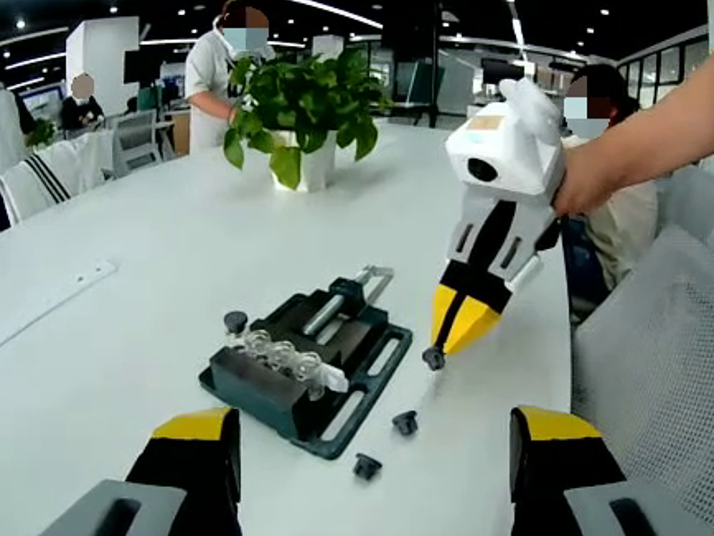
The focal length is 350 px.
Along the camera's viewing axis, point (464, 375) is 28.4 cm out.
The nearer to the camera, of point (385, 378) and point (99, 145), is point (385, 378).
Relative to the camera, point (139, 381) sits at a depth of 26.0 cm.
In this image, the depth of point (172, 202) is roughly 68.8 cm.
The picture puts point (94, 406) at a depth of 22.6 cm.
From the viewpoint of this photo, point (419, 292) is 39.9 cm away.
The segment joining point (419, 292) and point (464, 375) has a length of 13.4 cm.
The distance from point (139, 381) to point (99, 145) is 101.1 cm.
